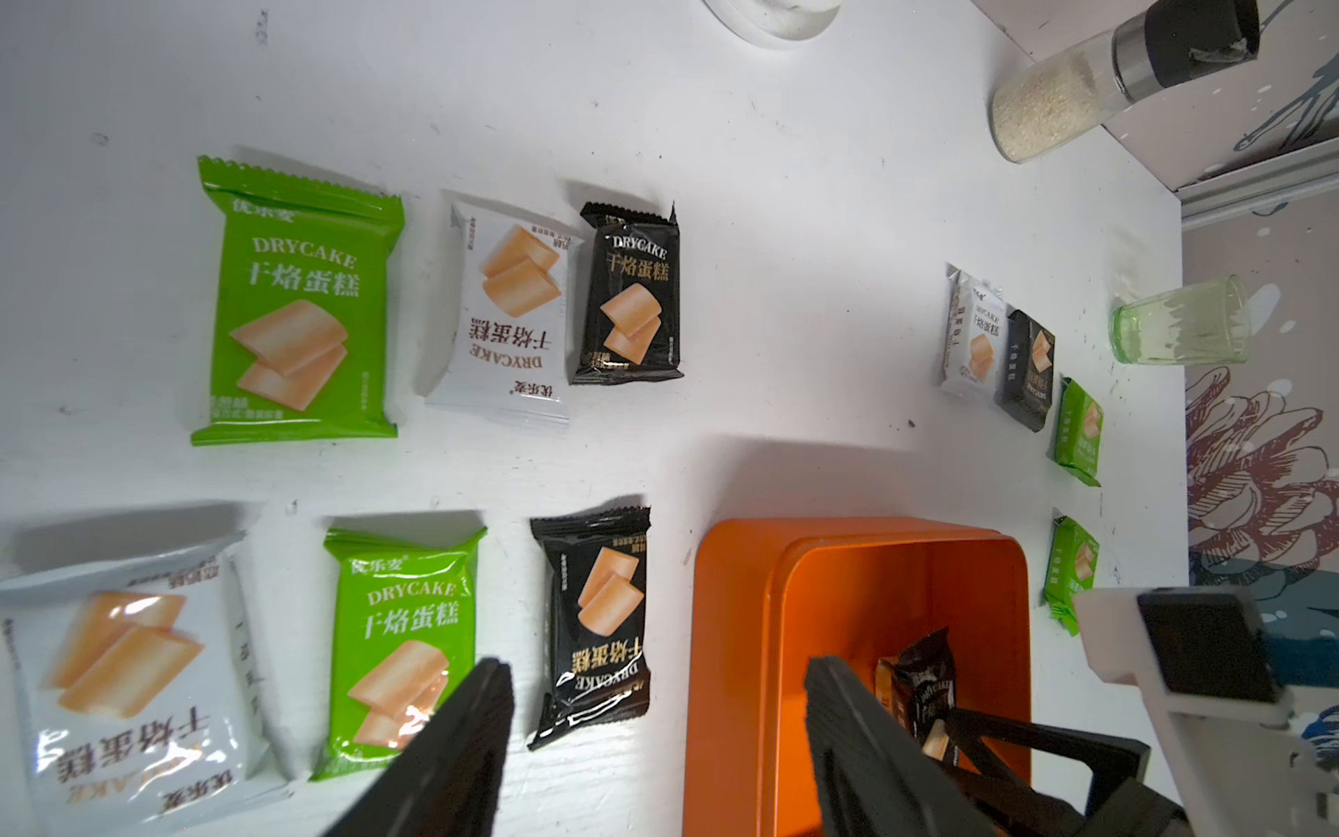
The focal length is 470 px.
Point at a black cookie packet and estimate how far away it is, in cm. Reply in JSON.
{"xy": [1029, 367], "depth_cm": 36.5}
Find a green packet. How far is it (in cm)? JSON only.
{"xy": [309, 234], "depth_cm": 15.3}
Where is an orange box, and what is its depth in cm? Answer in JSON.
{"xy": [806, 588], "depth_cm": 26.3}
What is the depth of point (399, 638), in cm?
15.9
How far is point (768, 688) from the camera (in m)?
0.179
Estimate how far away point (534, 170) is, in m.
0.205
